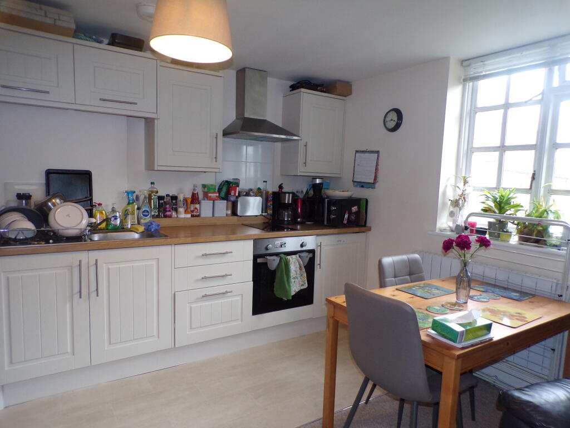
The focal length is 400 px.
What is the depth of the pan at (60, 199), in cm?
259.8
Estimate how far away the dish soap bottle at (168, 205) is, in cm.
322.1
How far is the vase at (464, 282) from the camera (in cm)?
197.6
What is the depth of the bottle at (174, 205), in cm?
327.7
